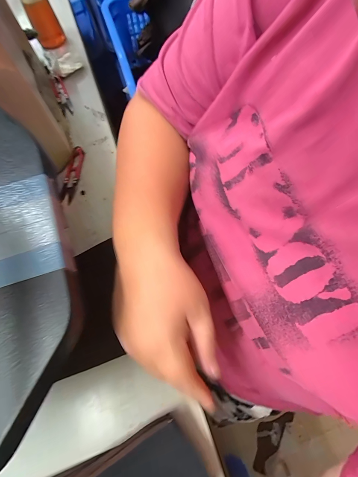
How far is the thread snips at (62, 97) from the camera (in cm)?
47.4
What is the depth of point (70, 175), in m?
0.401
